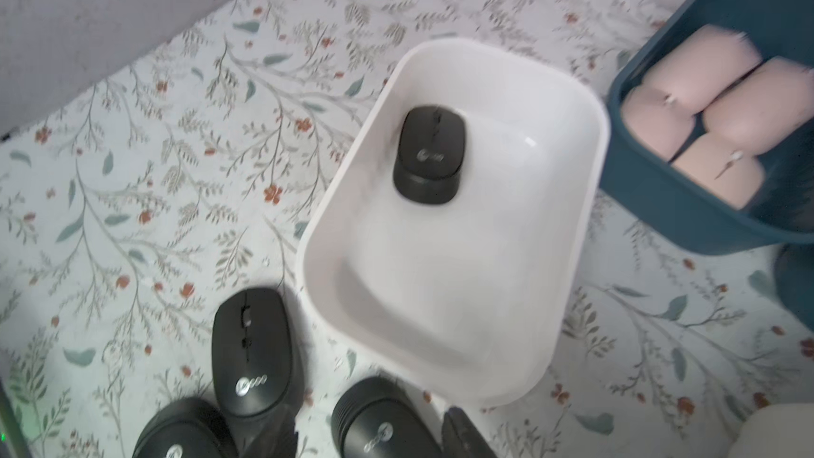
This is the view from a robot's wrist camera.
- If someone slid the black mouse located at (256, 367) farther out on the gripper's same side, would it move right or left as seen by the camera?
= left
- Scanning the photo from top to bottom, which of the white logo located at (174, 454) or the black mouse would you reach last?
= the white logo
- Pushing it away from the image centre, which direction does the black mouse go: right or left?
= left
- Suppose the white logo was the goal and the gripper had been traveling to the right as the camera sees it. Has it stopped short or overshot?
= overshot
